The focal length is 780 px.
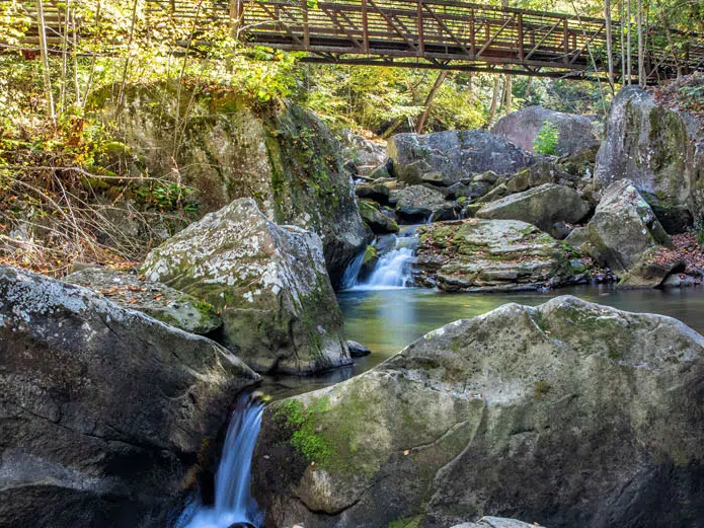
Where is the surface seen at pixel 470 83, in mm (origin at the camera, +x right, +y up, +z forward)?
(5594, 8610, 38795)

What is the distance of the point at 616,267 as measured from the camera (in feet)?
54.9

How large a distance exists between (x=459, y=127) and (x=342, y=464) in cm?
3330

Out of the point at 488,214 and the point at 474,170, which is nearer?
the point at 488,214

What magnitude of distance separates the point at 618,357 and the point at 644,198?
14.7m

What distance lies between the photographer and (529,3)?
107 feet

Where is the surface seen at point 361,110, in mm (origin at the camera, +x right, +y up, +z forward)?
(329, 6744, 35237)

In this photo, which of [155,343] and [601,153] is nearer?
[155,343]

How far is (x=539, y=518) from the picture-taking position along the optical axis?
501 cm

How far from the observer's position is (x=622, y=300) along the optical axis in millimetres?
13862

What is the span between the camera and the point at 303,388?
741cm

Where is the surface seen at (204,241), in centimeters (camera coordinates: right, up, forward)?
(-174, 26, 903)

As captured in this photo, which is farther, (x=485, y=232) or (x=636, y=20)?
(x=636, y=20)

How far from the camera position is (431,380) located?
17.9 ft

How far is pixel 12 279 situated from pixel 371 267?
486 inches

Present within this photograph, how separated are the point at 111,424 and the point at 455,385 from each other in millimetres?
2382

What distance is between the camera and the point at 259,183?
1375cm

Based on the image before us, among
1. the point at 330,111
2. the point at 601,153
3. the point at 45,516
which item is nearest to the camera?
the point at 45,516

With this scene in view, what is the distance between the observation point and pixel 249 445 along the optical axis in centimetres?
597

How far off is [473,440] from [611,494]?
90cm

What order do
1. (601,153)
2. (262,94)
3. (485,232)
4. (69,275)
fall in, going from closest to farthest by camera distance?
(69,275) < (262,94) < (485,232) < (601,153)

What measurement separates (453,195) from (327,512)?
1849cm

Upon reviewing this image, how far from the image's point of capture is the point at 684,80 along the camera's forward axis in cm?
2085
